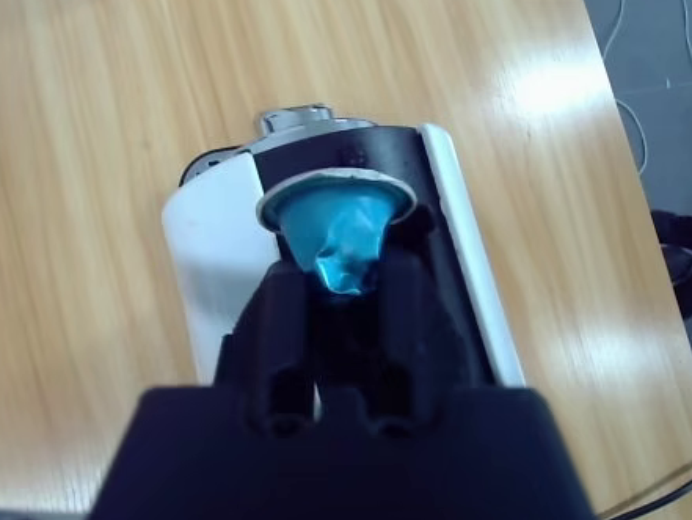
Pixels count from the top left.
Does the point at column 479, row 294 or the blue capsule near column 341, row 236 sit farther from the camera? point at column 479, row 294
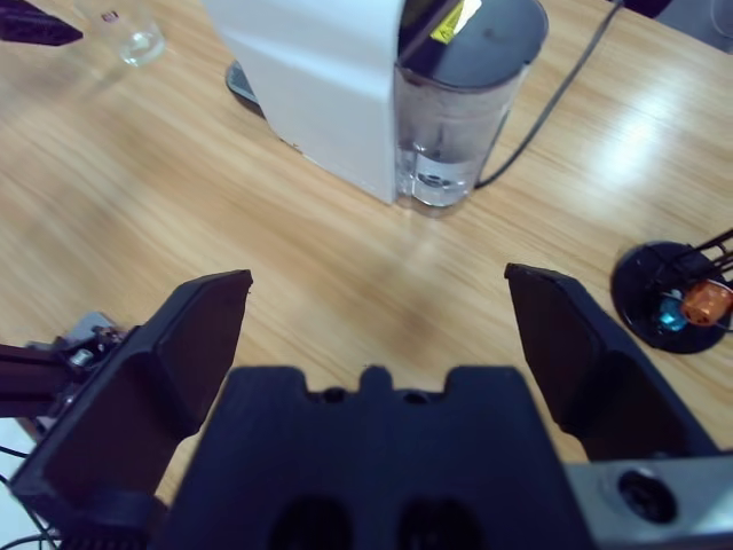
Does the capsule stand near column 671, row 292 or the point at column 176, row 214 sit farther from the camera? point at column 176, row 214
